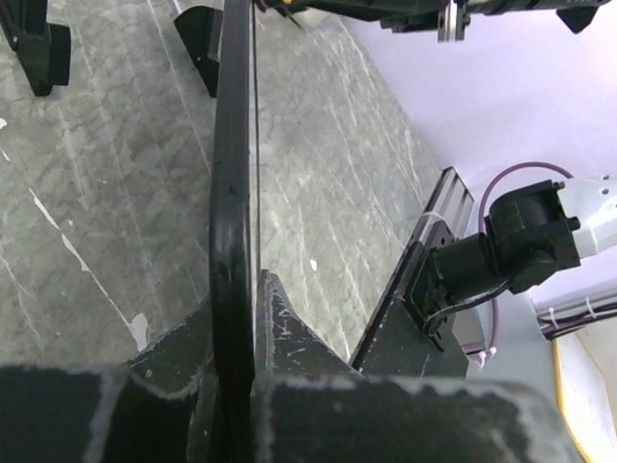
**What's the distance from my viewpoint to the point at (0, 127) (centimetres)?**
Somewhere near 24.2 cm.

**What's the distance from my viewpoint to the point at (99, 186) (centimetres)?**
Somewhere near 27.5 cm.

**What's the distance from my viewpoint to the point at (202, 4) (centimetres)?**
Somewhere near 43.8 cm.

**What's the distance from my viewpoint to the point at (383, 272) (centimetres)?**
Somewhere near 49.7 cm.

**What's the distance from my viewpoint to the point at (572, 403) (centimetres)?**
Somewhere near 77.5 cm.

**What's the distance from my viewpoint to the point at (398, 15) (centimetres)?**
Somewhere near 31.0 cm.

